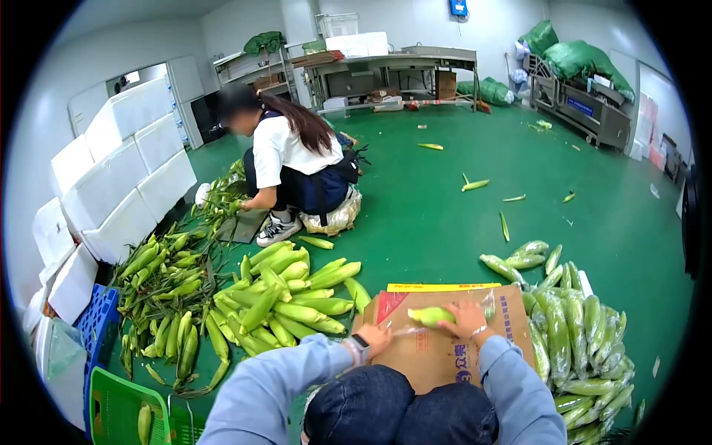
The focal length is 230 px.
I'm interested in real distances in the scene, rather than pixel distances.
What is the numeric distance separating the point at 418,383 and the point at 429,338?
12.8 cm

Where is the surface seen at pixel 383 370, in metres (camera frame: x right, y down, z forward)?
(0.046, 0.221, 0.289)

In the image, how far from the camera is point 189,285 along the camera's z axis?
863mm

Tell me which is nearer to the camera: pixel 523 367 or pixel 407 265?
pixel 523 367

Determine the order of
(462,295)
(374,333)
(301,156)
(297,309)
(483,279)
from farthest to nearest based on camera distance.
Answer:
(301,156) > (483,279) > (297,309) > (462,295) > (374,333)

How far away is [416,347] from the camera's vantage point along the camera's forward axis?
1.608ft

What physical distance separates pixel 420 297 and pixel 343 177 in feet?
2.085

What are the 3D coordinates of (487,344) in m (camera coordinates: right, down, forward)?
(0.273, 0.247, 0.356)

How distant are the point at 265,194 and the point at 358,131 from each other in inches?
66.11

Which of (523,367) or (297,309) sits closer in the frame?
(523,367)

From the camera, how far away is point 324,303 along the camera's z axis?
75.7cm

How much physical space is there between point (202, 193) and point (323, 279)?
136.4cm

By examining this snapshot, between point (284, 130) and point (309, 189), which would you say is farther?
point (309, 189)

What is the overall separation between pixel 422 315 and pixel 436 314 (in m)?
0.035

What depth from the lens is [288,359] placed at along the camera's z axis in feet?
1.002

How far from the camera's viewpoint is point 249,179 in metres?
0.937

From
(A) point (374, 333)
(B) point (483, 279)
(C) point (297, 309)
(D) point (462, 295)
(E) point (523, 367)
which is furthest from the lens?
(B) point (483, 279)

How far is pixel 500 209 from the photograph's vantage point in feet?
3.613

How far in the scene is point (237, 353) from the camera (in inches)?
27.89

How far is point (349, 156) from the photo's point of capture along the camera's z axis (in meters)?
1.028

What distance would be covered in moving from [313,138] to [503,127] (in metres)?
2.525

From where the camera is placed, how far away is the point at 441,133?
2.101m

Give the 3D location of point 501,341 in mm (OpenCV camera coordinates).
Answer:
(295, 237, 339)
